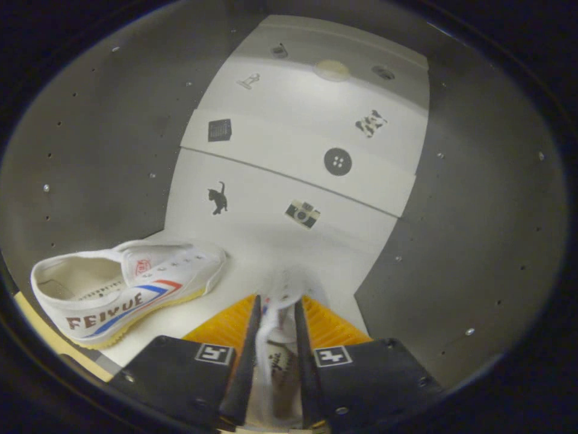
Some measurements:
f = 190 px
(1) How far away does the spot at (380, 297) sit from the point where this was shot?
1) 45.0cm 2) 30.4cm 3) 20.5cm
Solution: 3) 20.5cm
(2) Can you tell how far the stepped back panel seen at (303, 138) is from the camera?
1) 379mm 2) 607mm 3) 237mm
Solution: 3) 237mm
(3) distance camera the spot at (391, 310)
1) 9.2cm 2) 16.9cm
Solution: 2) 16.9cm
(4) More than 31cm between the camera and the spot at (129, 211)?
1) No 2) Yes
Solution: 1) No
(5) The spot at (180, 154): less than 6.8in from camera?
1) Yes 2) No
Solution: 2) No
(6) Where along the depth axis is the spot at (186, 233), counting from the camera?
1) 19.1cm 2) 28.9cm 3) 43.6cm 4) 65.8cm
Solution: 2) 28.9cm
